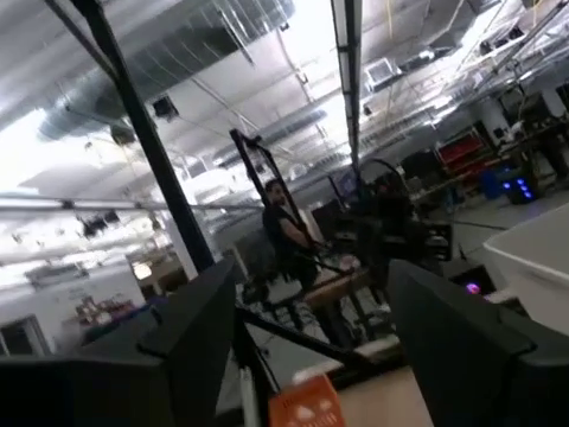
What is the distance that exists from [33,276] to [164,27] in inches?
153.64

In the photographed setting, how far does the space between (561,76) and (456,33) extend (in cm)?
163.4

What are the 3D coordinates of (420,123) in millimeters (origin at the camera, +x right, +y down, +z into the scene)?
(1983, -1308, 5613)

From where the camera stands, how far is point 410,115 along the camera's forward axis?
5.562 metres

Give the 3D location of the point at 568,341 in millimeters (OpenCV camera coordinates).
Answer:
(46, 21, 62)

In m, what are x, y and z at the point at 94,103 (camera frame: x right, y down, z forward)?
(-1.433, -0.826, 2.860)

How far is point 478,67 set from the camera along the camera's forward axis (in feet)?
17.473

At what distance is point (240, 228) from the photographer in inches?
211.29

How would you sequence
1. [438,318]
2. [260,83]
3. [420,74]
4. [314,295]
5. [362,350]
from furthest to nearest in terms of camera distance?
[420,74]
[260,83]
[314,295]
[362,350]
[438,318]

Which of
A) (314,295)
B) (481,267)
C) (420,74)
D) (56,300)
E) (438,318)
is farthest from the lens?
(420,74)

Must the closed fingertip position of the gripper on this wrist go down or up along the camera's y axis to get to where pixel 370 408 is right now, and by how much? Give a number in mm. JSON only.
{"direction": "down", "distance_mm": 302}

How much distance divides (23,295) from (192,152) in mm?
2736

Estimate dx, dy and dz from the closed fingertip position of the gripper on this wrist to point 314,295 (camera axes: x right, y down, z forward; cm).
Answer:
(14.9, 41.4, 191.5)

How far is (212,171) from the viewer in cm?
524.0

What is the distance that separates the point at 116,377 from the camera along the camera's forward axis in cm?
4.5

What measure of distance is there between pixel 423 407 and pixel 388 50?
5232 mm

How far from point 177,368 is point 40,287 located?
569.4cm

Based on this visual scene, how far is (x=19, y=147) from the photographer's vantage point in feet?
9.737

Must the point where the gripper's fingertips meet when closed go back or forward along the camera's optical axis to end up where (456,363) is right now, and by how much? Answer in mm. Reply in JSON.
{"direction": "back", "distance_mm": 36}

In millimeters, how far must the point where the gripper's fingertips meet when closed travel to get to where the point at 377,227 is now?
527

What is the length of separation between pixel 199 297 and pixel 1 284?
18.703ft

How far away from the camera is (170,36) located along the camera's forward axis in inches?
98.16

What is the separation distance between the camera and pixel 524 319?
0.228 ft

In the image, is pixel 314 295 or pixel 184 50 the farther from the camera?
pixel 184 50

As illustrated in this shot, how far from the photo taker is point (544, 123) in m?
5.114

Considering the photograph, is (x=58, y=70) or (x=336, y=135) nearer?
(x=58, y=70)

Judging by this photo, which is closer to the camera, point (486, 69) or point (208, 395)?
point (208, 395)
